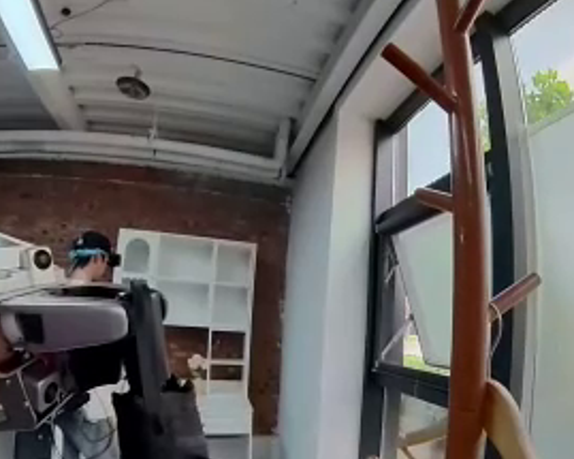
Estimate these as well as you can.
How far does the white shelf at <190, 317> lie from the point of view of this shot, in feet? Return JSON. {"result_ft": 7.7}
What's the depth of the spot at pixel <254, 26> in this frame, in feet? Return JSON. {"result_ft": 6.1}
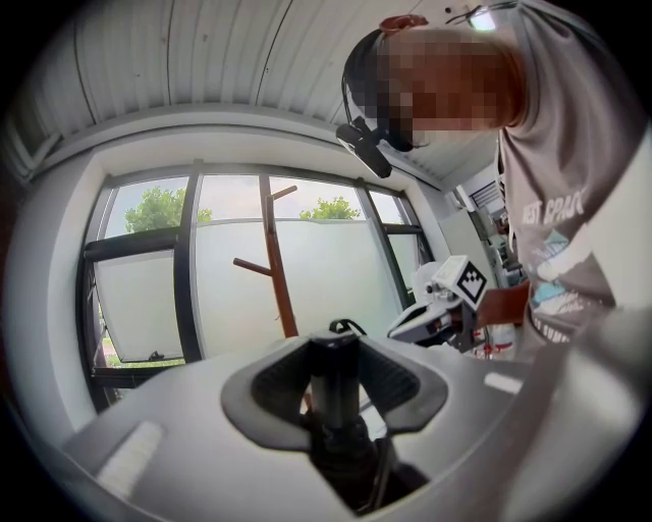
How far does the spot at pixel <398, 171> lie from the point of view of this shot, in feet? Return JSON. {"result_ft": 6.0}
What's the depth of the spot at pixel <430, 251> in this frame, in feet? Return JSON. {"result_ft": 6.5}
